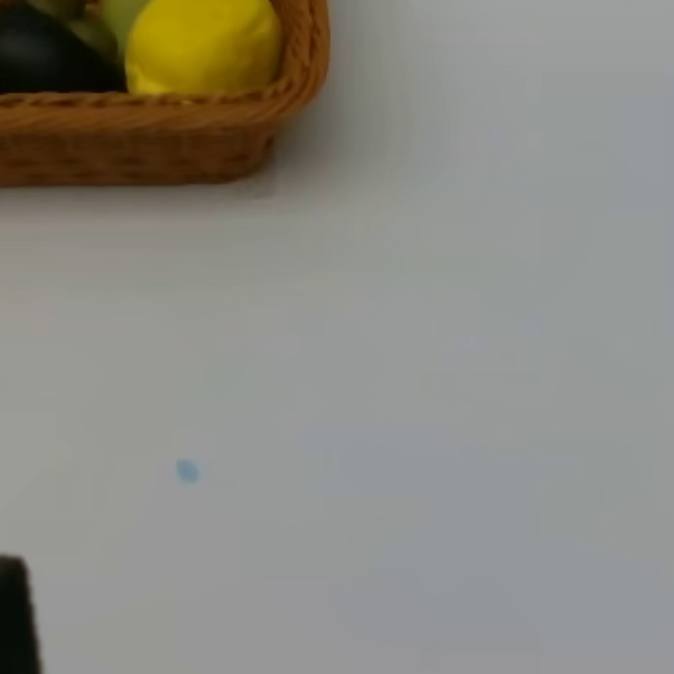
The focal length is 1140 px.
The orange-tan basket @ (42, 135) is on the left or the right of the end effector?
left

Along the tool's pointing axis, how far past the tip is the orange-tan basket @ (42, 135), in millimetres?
376 millimetres

